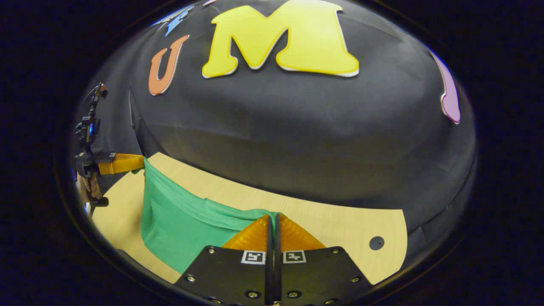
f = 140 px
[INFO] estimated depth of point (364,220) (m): 0.267
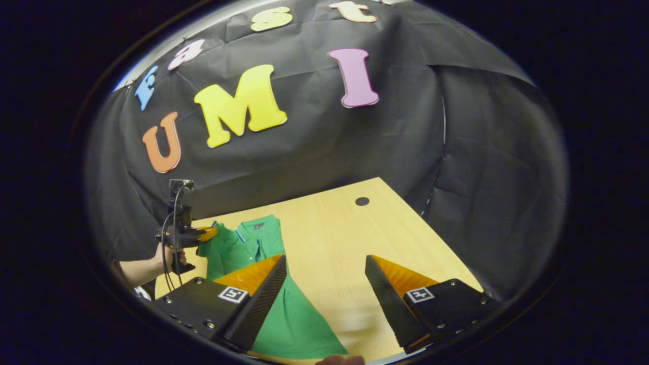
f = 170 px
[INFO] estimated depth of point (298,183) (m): 0.682
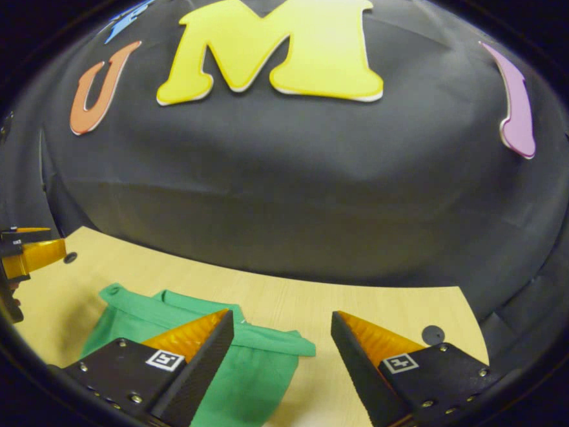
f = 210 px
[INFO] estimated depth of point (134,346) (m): 0.056
